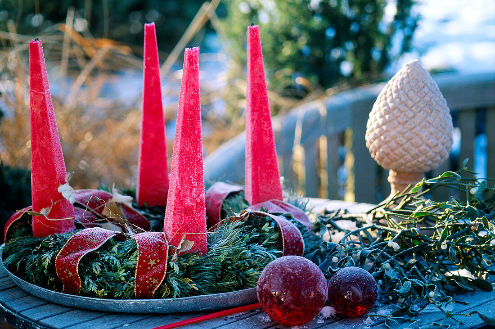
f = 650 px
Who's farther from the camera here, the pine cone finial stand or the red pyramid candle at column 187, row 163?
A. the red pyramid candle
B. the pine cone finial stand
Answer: B
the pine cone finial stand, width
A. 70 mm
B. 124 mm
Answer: B
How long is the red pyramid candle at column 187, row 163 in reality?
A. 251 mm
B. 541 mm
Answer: A
